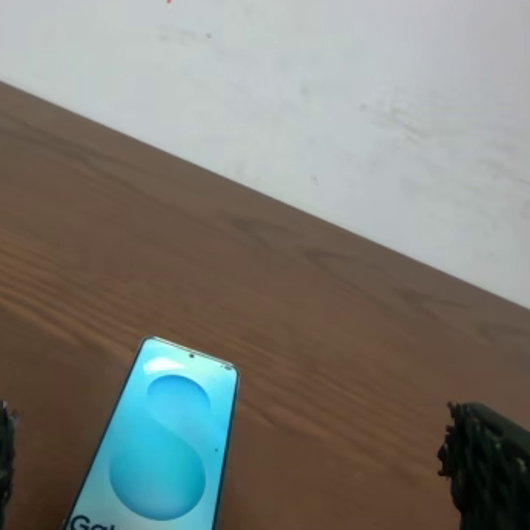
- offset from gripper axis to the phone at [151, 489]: 3.8 centimeters to the left and 14.3 centimeters down.
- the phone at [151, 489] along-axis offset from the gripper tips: 10.1 centimeters.
